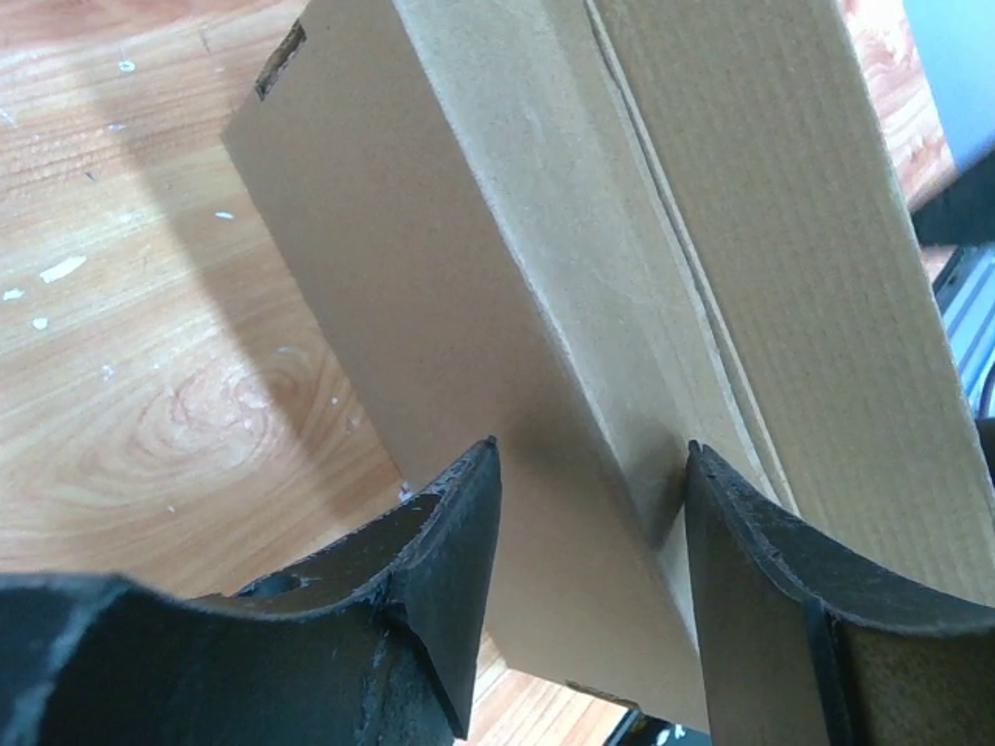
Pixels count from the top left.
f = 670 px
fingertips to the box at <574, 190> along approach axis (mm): 30
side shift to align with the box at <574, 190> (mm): left by 3
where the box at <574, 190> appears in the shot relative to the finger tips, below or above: above
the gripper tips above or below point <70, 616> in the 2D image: above
